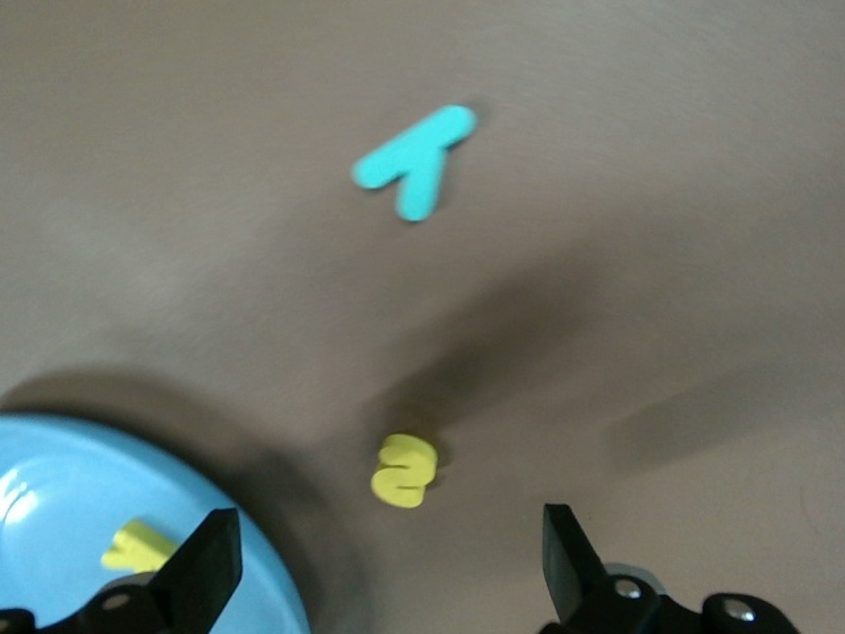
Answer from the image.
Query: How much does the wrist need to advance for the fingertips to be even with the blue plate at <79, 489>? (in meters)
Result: 0.038
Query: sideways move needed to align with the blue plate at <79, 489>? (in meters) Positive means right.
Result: -0.129
